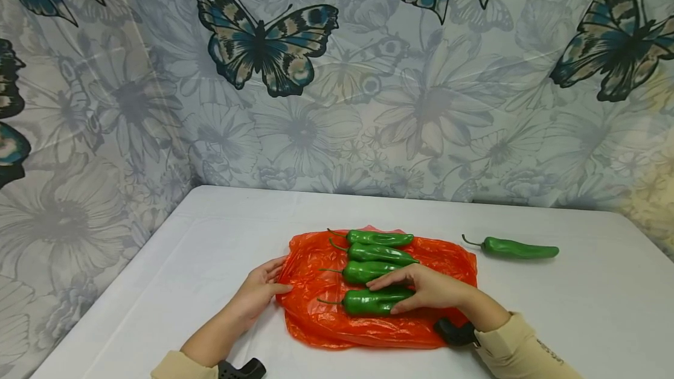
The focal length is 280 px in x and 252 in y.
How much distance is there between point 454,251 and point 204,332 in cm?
41.2

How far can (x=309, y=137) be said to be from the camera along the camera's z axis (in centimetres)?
59.6

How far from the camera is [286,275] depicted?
0.481m

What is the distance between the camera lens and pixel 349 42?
18.73 inches

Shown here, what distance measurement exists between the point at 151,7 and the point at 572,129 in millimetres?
796

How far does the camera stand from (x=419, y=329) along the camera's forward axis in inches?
16.53

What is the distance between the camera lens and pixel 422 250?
53.0 cm

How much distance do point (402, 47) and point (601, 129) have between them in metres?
0.416

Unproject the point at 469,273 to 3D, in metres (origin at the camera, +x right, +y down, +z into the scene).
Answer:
(0.220, 0.155, 0.474)

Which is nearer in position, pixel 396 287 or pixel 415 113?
pixel 396 287

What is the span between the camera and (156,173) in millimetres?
598

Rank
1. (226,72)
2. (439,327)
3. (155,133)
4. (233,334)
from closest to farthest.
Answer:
1. (233,334)
2. (439,327)
3. (226,72)
4. (155,133)

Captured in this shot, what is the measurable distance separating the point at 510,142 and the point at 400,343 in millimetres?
467

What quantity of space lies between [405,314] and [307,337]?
15.5cm

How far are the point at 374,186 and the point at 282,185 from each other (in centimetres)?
22.8

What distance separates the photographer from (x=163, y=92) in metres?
0.569

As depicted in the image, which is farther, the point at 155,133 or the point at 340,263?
the point at 155,133

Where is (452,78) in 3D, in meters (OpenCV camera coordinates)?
(0.199, -0.213, 0.480)

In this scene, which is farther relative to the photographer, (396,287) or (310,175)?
(310,175)

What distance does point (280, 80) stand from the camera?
1.653 feet

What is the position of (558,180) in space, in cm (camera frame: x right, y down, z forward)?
(47.9, -2.3, 61.1)

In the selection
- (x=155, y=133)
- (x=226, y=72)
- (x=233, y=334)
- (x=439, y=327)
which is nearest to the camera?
(x=233, y=334)

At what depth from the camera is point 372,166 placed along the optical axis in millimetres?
656
